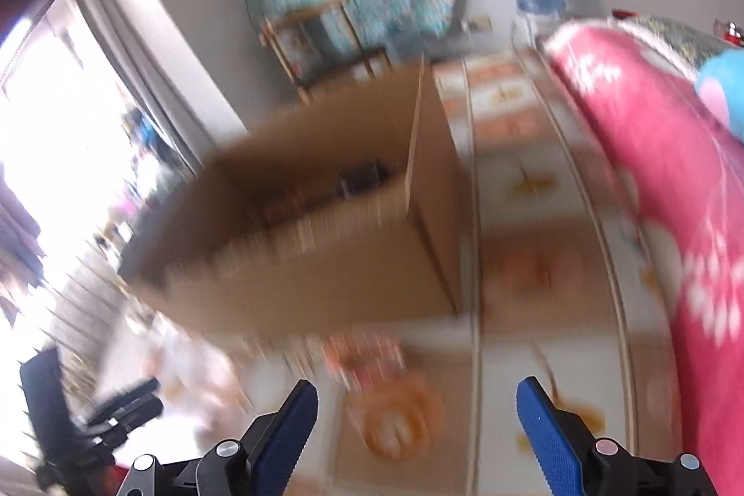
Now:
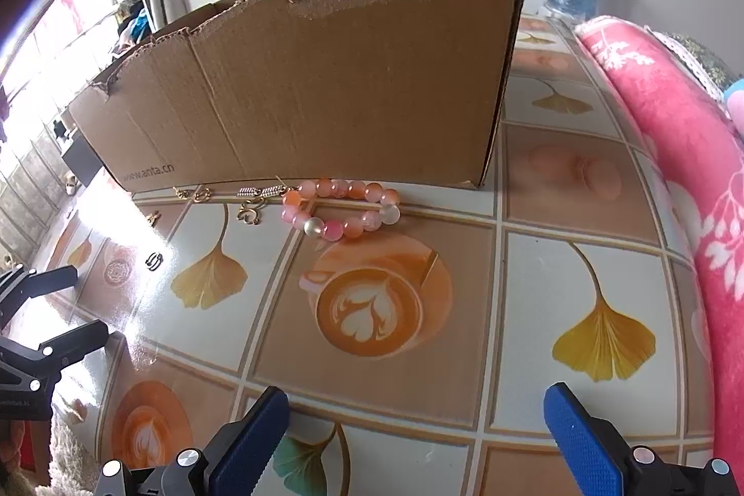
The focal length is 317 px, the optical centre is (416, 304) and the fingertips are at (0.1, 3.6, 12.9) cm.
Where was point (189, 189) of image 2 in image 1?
[251, 336]
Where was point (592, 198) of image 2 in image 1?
[554, 298]
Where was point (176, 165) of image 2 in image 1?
[234, 327]
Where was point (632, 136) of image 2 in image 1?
[601, 196]
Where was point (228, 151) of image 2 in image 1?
[272, 320]
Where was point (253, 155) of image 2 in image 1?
[291, 322]
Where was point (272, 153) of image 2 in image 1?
[305, 321]
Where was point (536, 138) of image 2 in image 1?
[506, 242]
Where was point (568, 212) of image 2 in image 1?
[532, 320]
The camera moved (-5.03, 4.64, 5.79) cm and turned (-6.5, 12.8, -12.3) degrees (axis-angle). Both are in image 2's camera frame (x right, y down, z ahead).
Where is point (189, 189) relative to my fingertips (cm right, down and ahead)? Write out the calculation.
Match in image 1: (251, 336)
Lens distortion: too large to triangulate
Depth ≈ 16.4 cm
Right of the camera ≈ -15.5 cm
Down from the camera ≈ -7.9 cm
From the fingertips = (right, down, depth) - fingertips = (-15.5, -7.9, 16.4) - (0.1, 3.6, 12.9) = (-15.6, -11.5, 3.5) cm
Between the fingers? no
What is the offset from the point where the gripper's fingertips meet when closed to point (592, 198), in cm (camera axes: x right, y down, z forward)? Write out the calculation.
Match in image 1: (554, 298)
Lens distortion: too large to triangulate
Depth ≈ 14.8 cm
Right of the camera ≈ 9.7 cm
Down from the camera ≈ -5.8 cm
From the fingertips = (right, down, depth) - fingertips = (9.7, -5.8, 14.8) - (0.1, 3.6, 12.9) = (9.6, -9.4, 1.9) cm
Between the fingers? no
